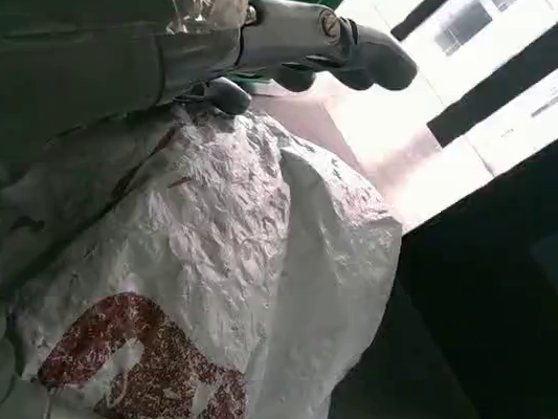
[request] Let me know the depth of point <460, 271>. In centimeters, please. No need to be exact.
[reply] 29 cm
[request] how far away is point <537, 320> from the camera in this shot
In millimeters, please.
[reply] 261 mm
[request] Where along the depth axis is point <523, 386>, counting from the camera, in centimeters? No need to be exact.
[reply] 27 cm
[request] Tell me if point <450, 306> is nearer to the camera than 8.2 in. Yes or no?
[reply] no
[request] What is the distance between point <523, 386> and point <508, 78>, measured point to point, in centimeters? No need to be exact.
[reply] 247 cm
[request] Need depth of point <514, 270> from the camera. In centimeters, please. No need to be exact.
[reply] 27 cm
